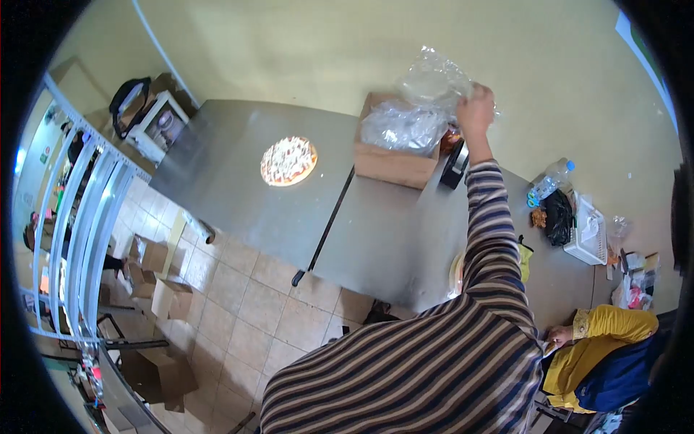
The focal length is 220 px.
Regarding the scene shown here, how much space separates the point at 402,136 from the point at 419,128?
5.4 centimetres

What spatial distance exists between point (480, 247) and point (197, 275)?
171.0cm

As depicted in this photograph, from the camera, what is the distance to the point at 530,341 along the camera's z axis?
136 mm

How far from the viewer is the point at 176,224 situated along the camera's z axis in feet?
4.718

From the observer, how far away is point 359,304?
1.233 metres

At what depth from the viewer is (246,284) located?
1.305 metres

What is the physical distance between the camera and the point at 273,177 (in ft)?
2.247

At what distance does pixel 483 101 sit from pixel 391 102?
33.8 cm

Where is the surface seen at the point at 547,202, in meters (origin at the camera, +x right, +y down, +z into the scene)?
(0.806, -0.068, 0.642)

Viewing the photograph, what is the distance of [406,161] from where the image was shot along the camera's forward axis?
21.93 inches

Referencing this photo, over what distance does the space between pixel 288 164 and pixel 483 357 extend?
2.335 feet

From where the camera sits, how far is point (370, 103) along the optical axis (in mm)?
625

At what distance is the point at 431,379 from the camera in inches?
6.61

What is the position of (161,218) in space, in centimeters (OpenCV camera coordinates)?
(-170.1, -0.5, 144.3)

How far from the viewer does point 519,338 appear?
0.143 metres

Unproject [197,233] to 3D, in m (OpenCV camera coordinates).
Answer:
(-1.130, 0.102, 1.344)
